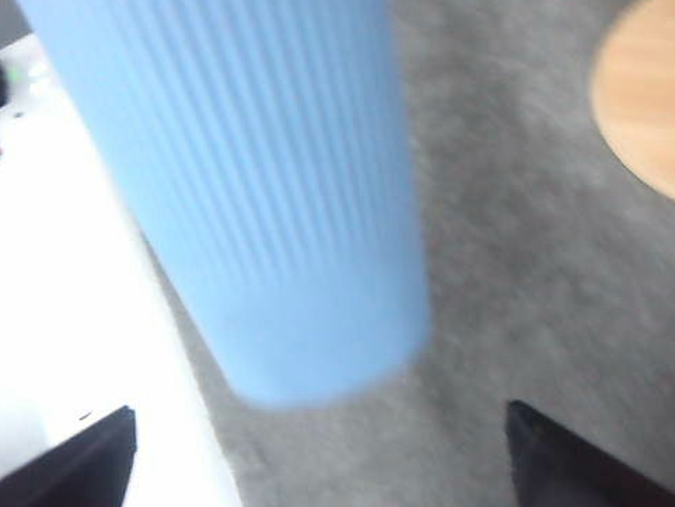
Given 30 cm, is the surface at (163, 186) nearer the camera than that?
Yes.
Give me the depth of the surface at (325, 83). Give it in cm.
Looks like 10.2 cm.
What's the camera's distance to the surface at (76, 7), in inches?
Around 3.5 in.
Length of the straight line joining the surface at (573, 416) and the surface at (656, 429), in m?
Around 0.031 m.
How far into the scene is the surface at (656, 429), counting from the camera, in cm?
Somewhere near 25.6 cm.
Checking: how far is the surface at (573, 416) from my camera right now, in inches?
Around 10.4 in.
